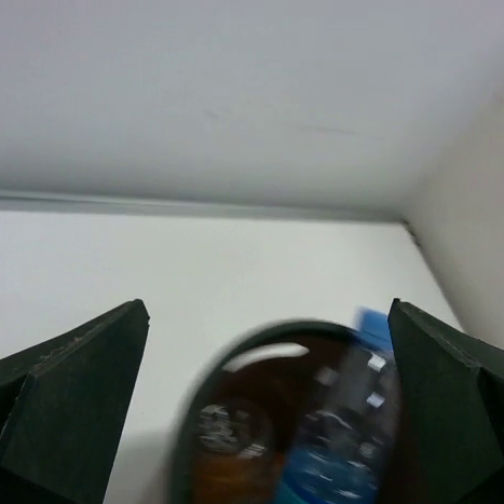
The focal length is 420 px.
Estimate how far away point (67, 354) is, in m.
0.097
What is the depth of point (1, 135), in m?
0.501
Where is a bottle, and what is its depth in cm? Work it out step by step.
Position in the image: (338, 458)
Edges: (309, 410), (394, 438)
Size in pixels = sqrt((394 - 309)^2 + (438 - 410)^2) = 89 px
Actual size: about 6.0 cm
Distance = focal length * actual size / size in pixels = 420 * 6.0 / 89 = 28.3 cm
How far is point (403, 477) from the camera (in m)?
0.309
